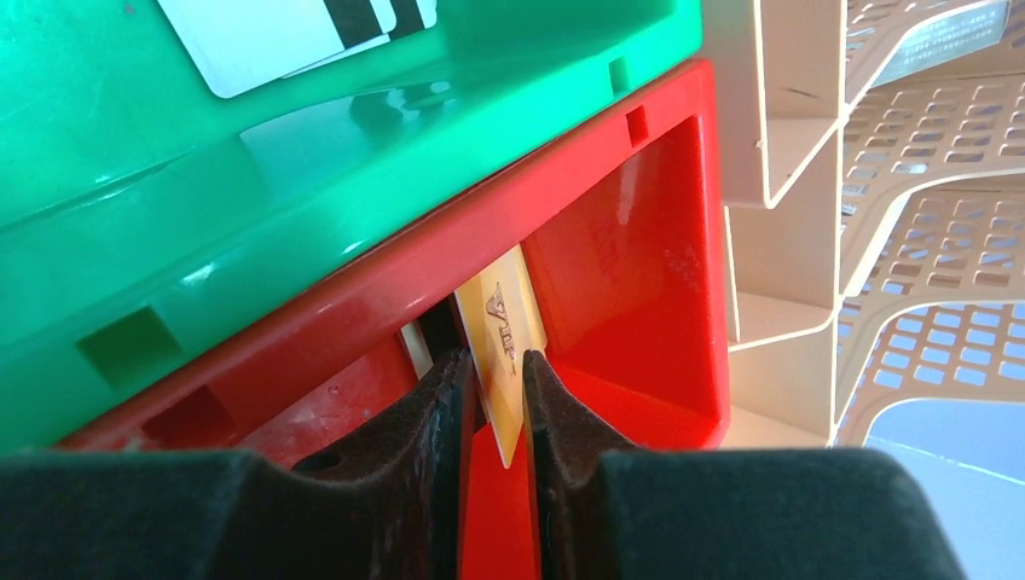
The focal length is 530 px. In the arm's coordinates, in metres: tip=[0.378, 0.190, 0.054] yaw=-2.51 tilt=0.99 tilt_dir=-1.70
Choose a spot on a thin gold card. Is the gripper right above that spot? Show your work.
Thin gold card: pixel (498, 324)
Spot straight below the gripper: (494, 358)
Error right in the picture: about 0.006 m
Error up in the picture: about 0.008 m
Picture right, in the arm's axes = (cos(yaw), sin(yaw)) = (cos(-2.51), sin(-2.51)) = (-0.807, -0.590)
Picture up, in the arm's axes = (-sin(yaw), cos(yaw)) = (0.590, -0.807)
Move = error right * picture right + error up * picture up = 0.006 * (-0.807, -0.590) + 0.008 * (0.590, -0.807) = (0.000, -0.010) m
New position = tip + move = (0.378, 0.190) + (0.000, -0.010) = (0.378, 0.180) m
Length of the move = sqrt(0.000^2 + (-0.010)^2) = 0.010 m
Lined up (within 0.02 m)? 0.010 < 0.02, so yes
